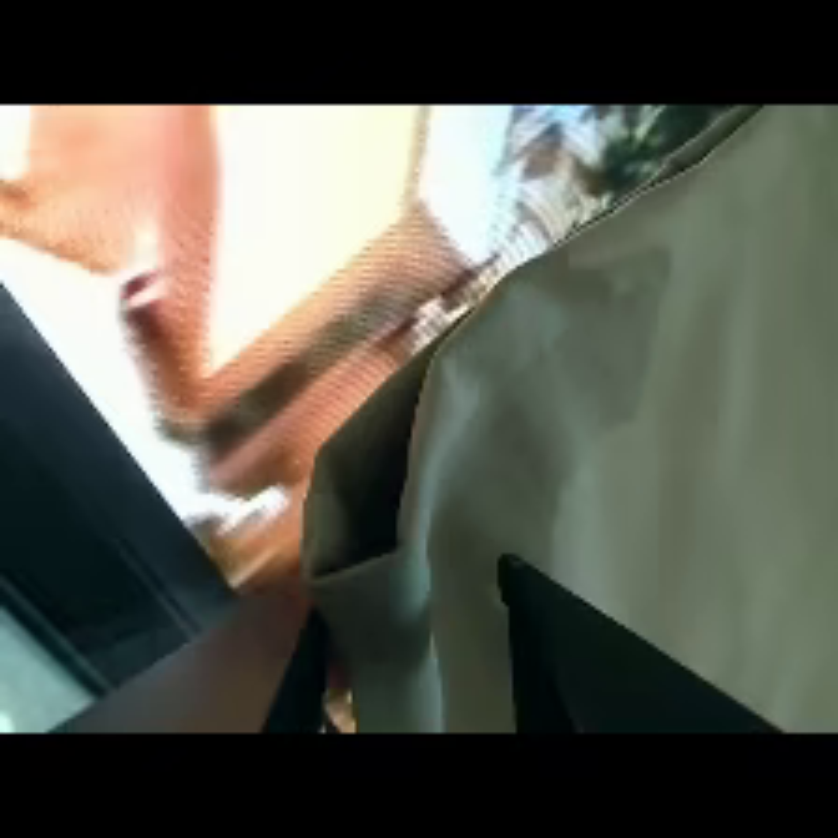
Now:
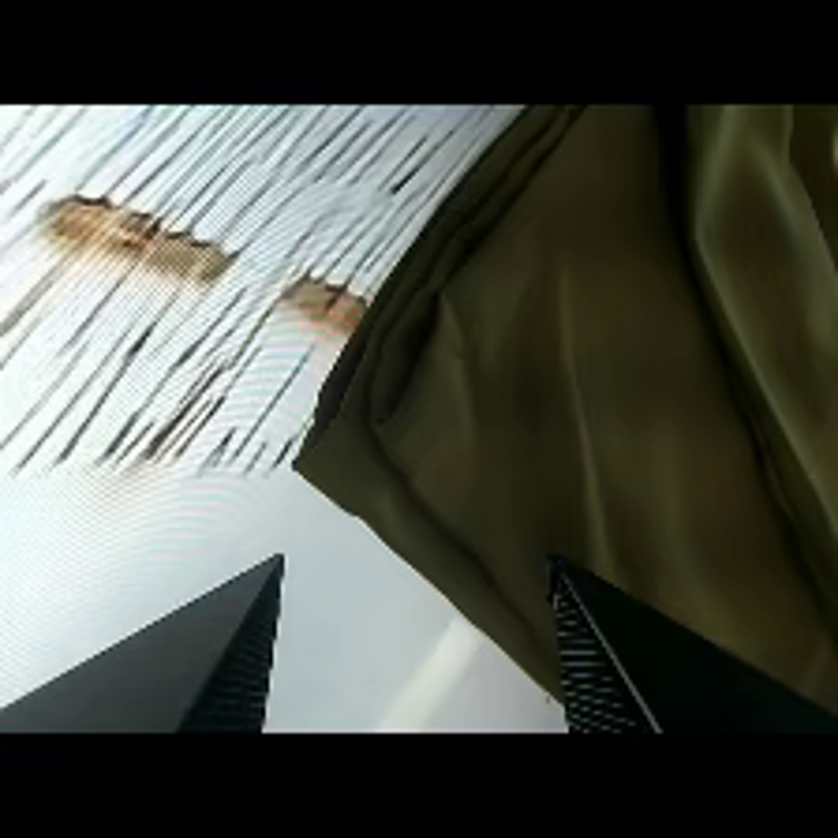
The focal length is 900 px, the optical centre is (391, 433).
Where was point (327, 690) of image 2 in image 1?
out of view
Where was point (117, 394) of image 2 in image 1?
out of view
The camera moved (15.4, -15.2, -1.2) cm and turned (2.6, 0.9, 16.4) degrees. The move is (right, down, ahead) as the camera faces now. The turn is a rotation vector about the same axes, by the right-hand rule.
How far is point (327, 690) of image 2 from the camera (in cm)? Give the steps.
Same point in image 1: out of view, so can't triangulate
Estimated depth ≈ 26.0 cm
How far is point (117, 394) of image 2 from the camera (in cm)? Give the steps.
Same point in image 1: out of view, so can't triangulate
Estimated depth ≈ 21.1 cm
